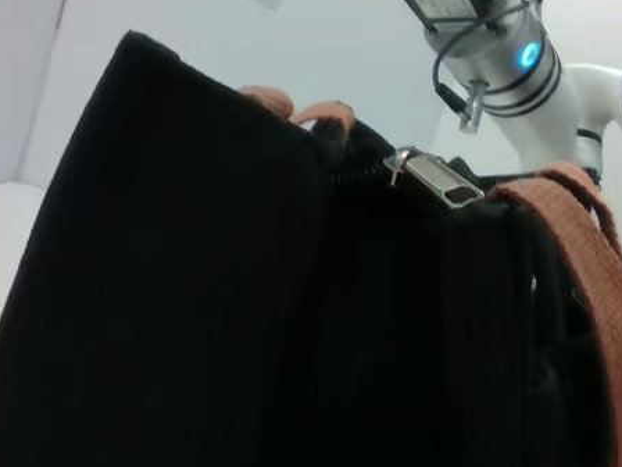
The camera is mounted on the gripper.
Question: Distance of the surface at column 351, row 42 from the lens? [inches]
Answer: Estimated at 32.9 inches.

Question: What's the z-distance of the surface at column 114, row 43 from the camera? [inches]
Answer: Roughly 33.8 inches from the viewpoint.

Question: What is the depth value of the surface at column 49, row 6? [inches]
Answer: Roughly 33.0 inches.

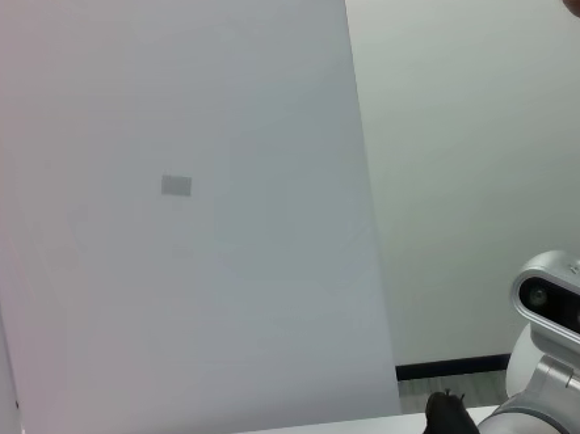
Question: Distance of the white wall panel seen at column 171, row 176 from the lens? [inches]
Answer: Estimated at 32.7 inches.

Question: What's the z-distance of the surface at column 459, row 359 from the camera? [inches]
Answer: Roughly 108.8 inches from the viewpoint.

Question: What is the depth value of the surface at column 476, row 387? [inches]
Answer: Roughly 114.5 inches.

